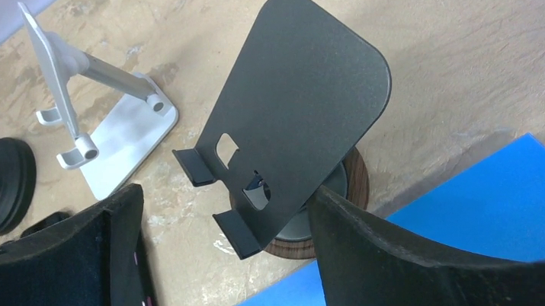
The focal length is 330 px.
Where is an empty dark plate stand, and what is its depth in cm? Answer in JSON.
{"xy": [298, 113], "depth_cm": 13.0}
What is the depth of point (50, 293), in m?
0.072
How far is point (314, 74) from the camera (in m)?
0.122
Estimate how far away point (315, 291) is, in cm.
20.1
